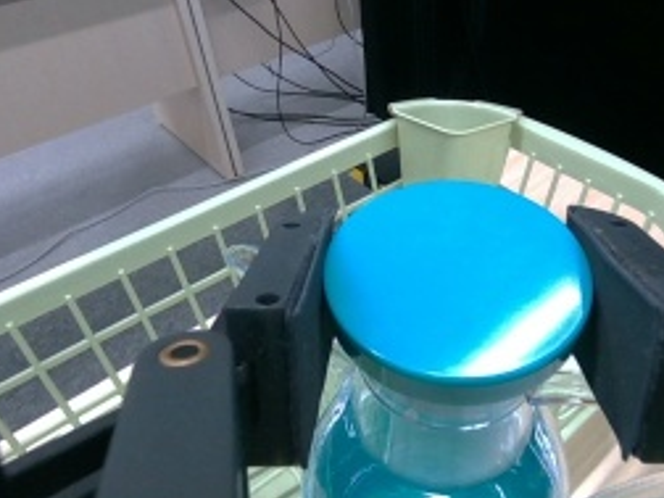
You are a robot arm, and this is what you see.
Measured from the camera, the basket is 13 inches away.
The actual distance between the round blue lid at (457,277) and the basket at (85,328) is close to 12 inches.
